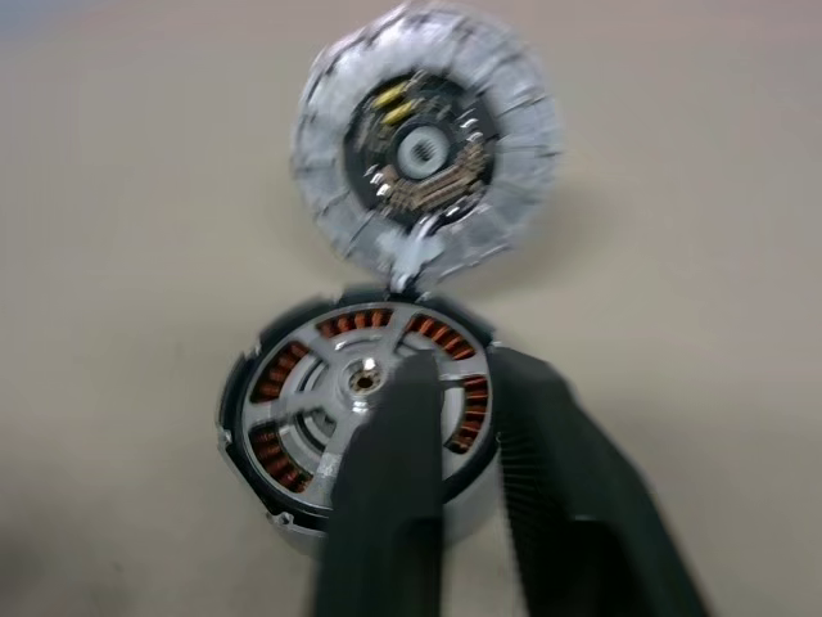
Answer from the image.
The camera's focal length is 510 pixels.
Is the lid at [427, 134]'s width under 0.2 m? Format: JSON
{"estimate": true}
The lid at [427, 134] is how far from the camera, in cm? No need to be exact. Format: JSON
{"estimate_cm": 18}
